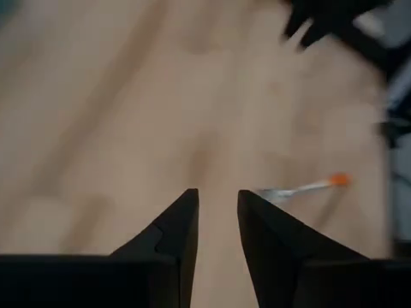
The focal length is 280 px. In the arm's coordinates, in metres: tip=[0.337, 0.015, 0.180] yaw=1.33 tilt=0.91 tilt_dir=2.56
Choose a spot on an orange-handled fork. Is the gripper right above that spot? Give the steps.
Orange-handled fork: pixel (307, 185)
Spot straight below the gripper: (129, 262)
Offset right in the picture ≈ 0.237 m
Offset up in the picture ≈ 0.115 m
Picture right, in the arm's axes = (cos(yaw), sin(yaw)) = (cos(1.33), sin(1.33)) = (0.238, 0.971)
Picture up, in the arm's axes = (-sin(yaw), cos(yaw)) = (-0.971, 0.238)
Move = offset right × picture right + offset up × picture up = 0.237 × (0.238, 0.971) + 0.115 × (-0.971, 0.238) = (-0.055, 0.257) m
New position = tip + move = (0.337, 0.015) + (-0.055, 0.257) = (0.282, 0.272) m
Distance to move = √((-0.055)² + 0.257²) = 0.263 m
Lined up (within 0.02 m)? 0.263 ≥ 0.02, so no
